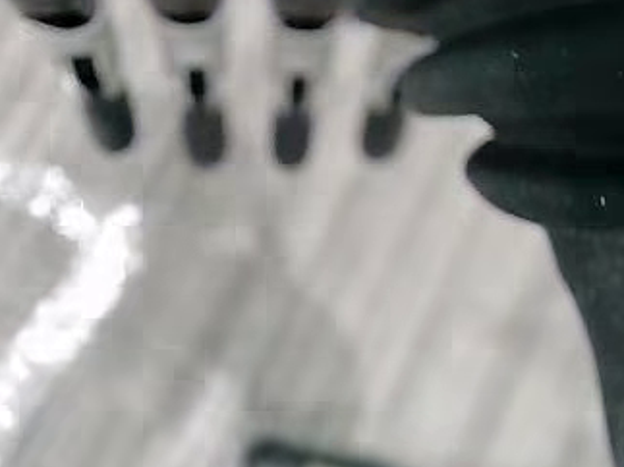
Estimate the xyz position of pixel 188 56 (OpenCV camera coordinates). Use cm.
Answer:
(-3.0, -4.3, 14.3)

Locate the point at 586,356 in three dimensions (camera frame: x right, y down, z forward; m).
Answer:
(0.253, 0.117, 0.589)

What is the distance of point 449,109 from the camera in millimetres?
84

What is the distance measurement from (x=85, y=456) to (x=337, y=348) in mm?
264

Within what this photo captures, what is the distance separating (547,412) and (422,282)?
0.163 metres

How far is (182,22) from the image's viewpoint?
124 mm

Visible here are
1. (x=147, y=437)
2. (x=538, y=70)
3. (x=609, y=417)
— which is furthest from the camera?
(x=147, y=437)

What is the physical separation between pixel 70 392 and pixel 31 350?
0.189ft

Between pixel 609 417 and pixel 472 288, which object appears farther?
pixel 472 288

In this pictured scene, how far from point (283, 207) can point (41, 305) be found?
261 mm

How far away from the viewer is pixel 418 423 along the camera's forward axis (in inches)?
22.01

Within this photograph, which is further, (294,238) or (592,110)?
(294,238)

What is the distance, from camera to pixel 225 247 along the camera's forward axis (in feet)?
1.886

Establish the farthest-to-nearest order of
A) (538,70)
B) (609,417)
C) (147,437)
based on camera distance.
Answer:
1. (147,437)
2. (609,417)
3. (538,70)

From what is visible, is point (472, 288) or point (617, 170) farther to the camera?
point (472, 288)

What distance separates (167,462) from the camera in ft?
1.734

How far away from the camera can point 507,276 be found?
59.7cm

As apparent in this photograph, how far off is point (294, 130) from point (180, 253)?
1.399 ft

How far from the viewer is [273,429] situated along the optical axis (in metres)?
0.545

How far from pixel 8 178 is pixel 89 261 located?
0.124m

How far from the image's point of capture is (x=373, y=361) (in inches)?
22.35

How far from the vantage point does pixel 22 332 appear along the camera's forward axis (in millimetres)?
538

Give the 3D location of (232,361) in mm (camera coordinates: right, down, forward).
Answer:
(-76, 125, 554)
